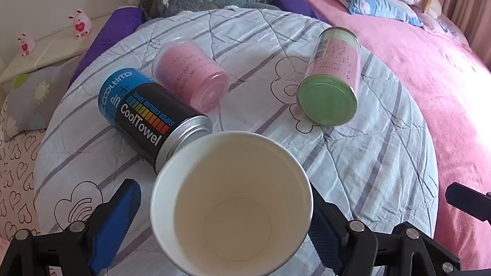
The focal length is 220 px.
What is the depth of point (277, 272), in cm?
13.5
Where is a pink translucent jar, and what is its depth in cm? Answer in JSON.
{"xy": [190, 75], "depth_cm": 21.0}
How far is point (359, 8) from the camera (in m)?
0.739
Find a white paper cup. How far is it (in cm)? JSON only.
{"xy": [232, 208], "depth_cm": 11.5}
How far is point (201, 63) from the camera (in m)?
0.214
